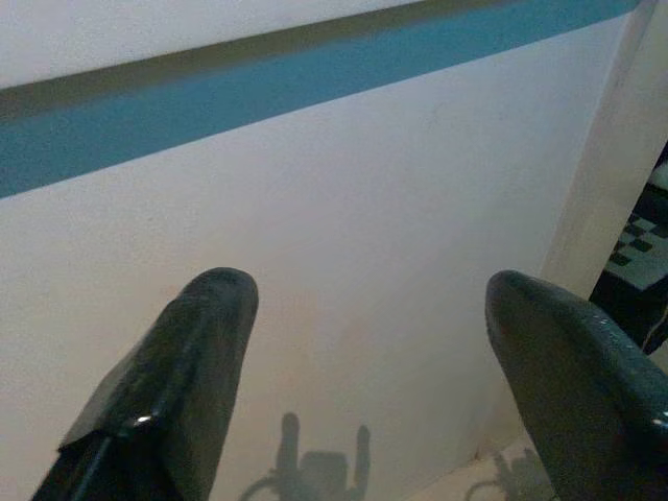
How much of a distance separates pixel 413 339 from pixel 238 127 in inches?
10.80

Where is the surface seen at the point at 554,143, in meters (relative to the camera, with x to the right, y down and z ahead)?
(0.167, -0.083, 0.324)

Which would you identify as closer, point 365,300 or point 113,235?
point 113,235

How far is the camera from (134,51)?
14.9 centimetres

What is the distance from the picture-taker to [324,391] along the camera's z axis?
387 millimetres

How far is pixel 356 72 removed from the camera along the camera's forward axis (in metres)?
0.213

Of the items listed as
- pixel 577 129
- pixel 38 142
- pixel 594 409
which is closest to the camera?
pixel 594 409

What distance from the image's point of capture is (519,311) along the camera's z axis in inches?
3.49

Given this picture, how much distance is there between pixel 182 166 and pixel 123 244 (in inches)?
2.02

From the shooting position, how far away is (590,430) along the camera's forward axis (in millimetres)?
66

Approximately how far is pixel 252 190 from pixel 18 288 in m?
0.122

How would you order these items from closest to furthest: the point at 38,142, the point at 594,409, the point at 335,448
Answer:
the point at 594,409
the point at 38,142
the point at 335,448

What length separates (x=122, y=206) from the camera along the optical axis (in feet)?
0.661

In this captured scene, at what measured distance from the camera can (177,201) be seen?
213mm

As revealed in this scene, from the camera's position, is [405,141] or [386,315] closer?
[405,141]

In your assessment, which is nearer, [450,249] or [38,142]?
[38,142]

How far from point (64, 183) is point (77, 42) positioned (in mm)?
67

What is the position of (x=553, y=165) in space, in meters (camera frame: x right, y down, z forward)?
(0.175, -0.069, 0.341)

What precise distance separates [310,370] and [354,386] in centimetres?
7.1

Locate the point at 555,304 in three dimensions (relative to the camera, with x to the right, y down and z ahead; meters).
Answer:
(0.040, 0.010, 0.078)

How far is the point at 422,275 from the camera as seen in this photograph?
0.348 metres

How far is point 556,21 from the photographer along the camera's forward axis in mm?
252

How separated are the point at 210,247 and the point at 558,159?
278 mm
